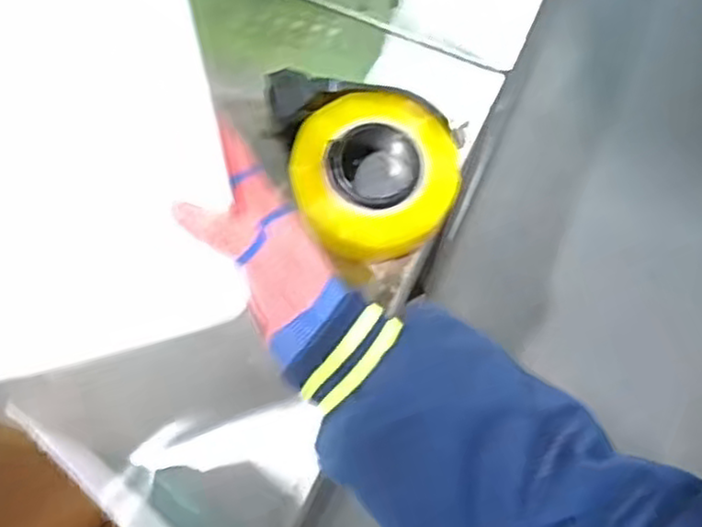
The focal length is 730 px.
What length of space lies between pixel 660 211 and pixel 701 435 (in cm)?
42.2

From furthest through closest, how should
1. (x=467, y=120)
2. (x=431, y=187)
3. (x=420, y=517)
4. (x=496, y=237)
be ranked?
(x=496, y=237), (x=467, y=120), (x=431, y=187), (x=420, y=517)

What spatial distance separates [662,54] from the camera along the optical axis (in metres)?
1.470

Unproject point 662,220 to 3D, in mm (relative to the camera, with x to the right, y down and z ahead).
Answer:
(596, -83, 1406)

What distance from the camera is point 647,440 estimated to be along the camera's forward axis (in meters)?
1.409

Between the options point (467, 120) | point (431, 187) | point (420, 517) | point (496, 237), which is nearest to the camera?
point (420, 517)

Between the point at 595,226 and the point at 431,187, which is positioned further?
the point at 595,226

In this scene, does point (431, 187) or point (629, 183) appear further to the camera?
point (629, 183)

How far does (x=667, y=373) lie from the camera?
1.393 metres

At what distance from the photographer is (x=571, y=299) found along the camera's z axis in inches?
56.75

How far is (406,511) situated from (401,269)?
11.00 inches

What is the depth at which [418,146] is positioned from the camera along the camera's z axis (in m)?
0.587

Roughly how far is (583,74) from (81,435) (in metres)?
1.257

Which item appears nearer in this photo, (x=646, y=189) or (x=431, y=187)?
(x=431, y=187)

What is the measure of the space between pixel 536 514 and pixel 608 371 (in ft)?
3.893

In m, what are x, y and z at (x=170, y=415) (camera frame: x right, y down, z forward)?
(-0.145, 0.122, 0.592)

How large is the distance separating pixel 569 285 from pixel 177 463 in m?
1.062

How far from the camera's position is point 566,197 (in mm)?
1472

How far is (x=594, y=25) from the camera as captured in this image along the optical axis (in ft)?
4.990

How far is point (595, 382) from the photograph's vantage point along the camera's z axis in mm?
1426

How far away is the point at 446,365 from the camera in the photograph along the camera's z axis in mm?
349

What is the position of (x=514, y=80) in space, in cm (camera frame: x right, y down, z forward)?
(31.7, -35.6, 141.6)

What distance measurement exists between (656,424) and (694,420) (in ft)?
0.215
